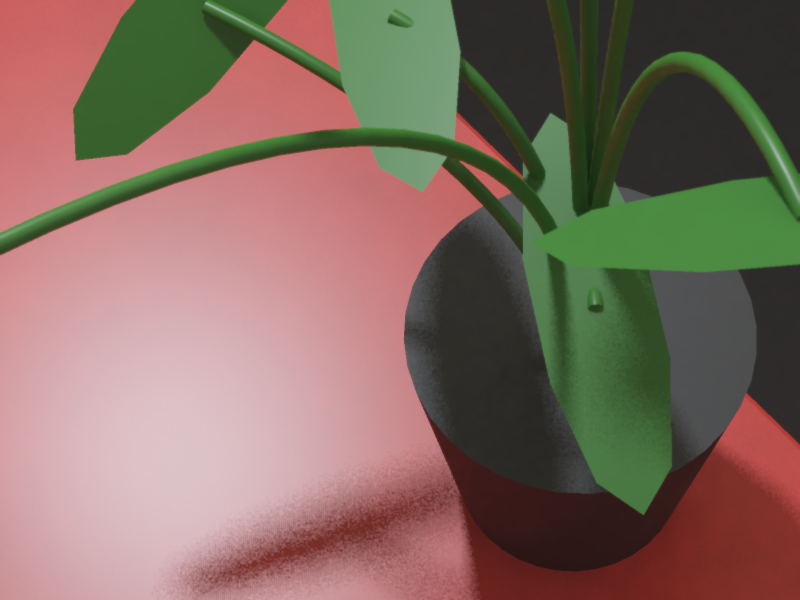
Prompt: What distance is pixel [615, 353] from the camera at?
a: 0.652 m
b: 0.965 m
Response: a

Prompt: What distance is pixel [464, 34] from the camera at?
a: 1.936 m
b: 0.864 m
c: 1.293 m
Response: a

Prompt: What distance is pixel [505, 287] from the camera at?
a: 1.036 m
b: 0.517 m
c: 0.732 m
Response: c

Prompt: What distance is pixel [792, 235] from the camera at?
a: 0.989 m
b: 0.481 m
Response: b

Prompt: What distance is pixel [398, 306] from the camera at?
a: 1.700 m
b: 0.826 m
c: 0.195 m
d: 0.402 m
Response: b

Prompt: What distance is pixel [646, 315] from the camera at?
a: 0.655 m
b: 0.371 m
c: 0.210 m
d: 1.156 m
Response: a

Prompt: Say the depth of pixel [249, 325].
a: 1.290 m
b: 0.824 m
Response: b

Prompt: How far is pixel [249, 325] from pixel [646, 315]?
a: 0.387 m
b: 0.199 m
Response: b

